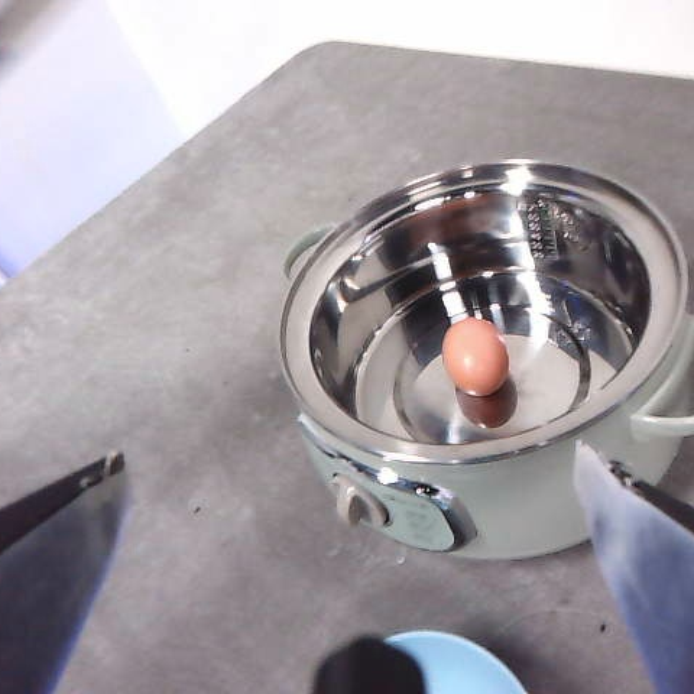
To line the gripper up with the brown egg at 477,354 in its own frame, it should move 75 millimetres right and 82 millimetres down.
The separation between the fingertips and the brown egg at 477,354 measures 287 millimetres.
